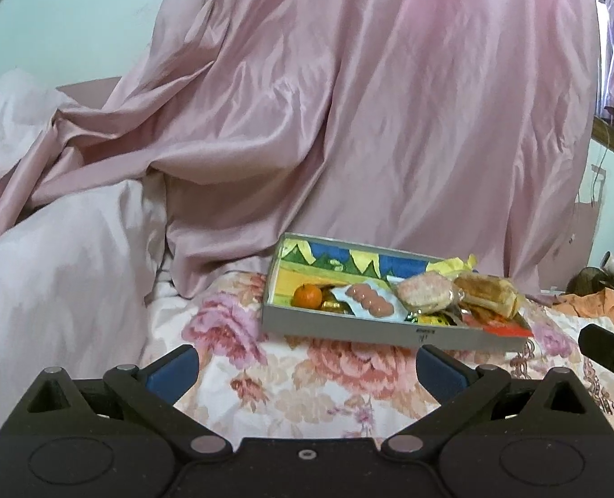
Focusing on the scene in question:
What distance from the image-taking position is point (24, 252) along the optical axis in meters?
0.186

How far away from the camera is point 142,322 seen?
0.319 m

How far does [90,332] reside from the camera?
0.228 metres

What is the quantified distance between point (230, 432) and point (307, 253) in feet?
1.148

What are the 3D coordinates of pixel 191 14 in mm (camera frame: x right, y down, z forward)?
(-187, -388, 428)

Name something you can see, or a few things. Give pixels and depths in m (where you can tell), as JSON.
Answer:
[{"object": "pink satin curtain", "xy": [349, 115]}, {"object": "pale rumpled quilt", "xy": [34, 272], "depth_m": 0.184}, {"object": "floral bedspread", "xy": [304, 389], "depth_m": 0.361}, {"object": "shallow grey box", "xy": [376, 329], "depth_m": 0.353}, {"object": "wrapped round cake", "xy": [423, 291], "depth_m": 0.398}]

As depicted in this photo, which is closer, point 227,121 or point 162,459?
point 162,459

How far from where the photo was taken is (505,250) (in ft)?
2.543

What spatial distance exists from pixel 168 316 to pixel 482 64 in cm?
74.2

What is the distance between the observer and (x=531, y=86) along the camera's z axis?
666 mm

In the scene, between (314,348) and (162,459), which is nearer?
(162,459)

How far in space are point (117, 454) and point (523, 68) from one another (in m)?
0.978

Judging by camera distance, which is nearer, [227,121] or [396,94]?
[227,121]

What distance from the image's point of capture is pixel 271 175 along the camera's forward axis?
483 mm

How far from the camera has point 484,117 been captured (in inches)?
23.49

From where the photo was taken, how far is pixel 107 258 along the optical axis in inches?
10.51

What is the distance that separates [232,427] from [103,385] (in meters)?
0.248

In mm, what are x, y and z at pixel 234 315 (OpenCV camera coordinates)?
(-89, 81, 398)
